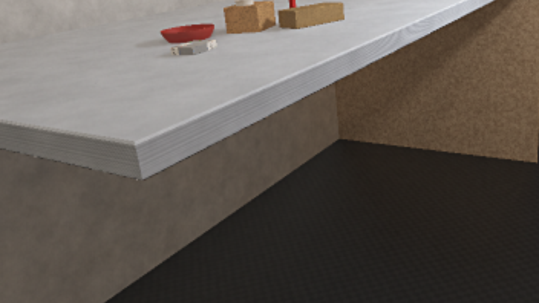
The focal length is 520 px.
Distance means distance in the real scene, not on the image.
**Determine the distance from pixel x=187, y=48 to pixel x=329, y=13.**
~26.8 cm.

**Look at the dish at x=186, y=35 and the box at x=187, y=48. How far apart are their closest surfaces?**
~5.5 cm.

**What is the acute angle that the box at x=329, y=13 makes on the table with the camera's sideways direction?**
~33°.

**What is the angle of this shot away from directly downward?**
~69°.

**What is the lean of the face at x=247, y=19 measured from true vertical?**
~0°.

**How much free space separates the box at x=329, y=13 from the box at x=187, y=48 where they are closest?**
~14.9 cm.

